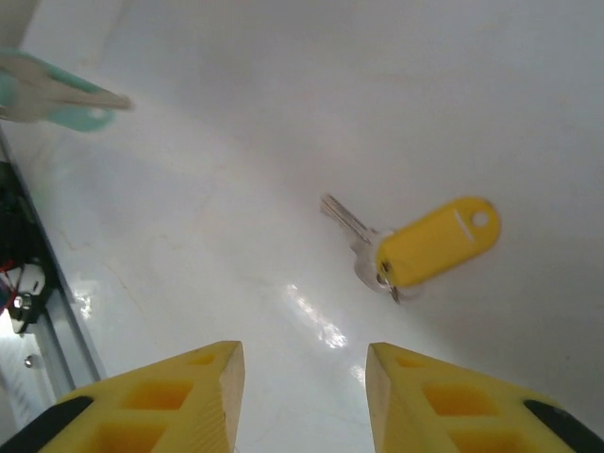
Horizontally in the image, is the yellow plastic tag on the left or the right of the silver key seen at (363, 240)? Right
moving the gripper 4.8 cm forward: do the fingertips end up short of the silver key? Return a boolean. True
